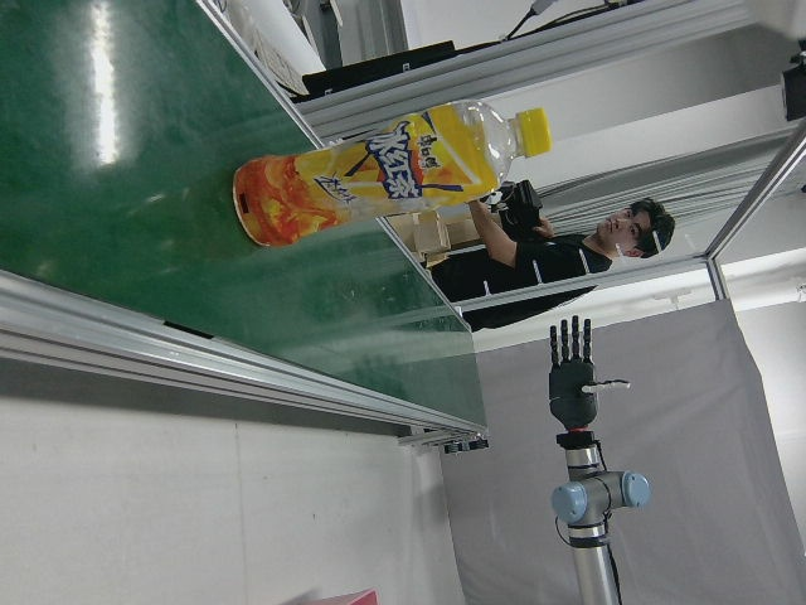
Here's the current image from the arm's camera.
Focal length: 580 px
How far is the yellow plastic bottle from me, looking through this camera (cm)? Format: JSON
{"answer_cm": 37.1}
